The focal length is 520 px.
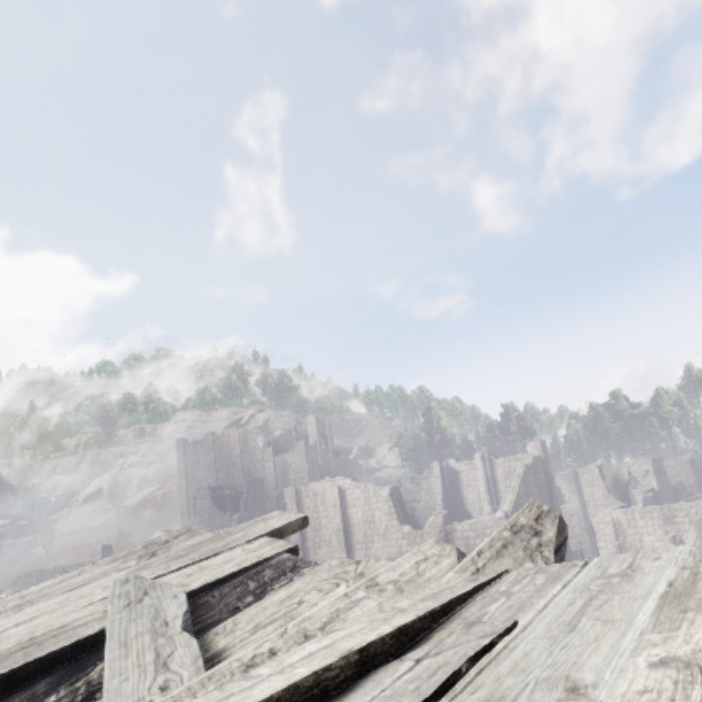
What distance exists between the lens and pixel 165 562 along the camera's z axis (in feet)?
17.1

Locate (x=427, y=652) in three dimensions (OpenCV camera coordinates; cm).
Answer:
(37, 144, 237)

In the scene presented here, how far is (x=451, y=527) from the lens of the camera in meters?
35.6

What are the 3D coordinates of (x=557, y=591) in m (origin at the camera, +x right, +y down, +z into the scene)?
(1.16, 1.37, 2.76)

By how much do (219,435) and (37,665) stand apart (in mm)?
75152

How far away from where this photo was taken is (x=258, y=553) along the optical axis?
5.14 metres

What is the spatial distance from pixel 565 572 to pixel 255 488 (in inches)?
2610

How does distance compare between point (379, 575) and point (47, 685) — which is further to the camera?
point (379, 575)

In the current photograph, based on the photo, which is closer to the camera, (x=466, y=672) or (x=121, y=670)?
(x=466, y=672)

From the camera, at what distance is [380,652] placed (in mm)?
2527

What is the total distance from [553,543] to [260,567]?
8.80 feet

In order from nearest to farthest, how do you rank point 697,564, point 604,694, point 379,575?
point 604,694
point 697,564
point 379,575

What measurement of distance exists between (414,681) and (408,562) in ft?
8.02

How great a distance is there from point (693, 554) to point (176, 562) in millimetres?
4490

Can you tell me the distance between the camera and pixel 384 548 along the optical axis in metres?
39.0

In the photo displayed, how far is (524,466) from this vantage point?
3845 centimetres

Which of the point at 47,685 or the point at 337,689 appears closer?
the point at 337,689

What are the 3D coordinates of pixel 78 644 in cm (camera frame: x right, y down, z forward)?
(-194, 215, 378)

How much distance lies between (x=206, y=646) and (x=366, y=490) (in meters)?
38.5

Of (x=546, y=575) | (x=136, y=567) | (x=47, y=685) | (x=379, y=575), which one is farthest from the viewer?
(x=136, y=567)

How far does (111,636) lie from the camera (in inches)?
147

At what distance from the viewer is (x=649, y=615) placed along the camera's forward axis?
2013 mm

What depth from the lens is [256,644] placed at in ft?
11.0
